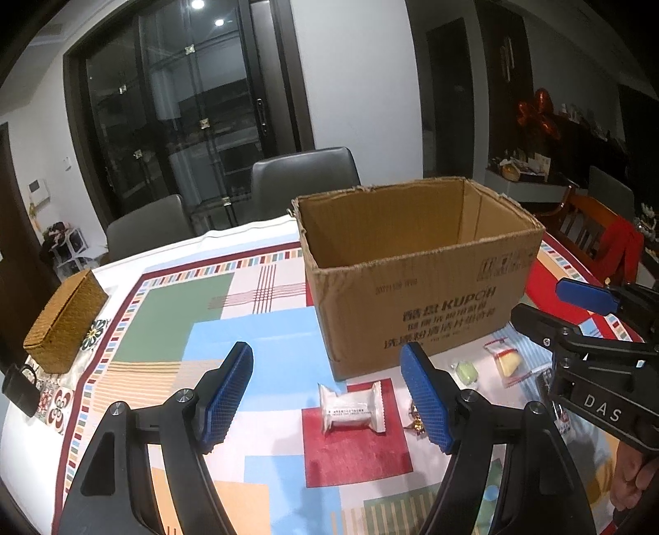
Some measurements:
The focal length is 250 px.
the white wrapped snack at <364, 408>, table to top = 0.027 m
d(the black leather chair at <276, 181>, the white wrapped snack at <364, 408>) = 0.788 m
